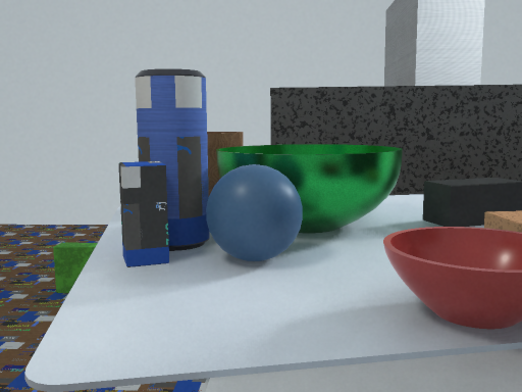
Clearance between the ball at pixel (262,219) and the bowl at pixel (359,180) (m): 0.012
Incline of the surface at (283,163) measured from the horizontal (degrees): 88
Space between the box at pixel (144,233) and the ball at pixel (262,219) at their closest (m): 0.026
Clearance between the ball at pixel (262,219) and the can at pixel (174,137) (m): 0.021
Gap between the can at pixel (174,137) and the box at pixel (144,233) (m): 0.005
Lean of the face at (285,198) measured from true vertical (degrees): 25
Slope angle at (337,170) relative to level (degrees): 84
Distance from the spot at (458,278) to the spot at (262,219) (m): 0.137
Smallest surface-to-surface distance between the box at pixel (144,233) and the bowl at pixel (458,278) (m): 0.150
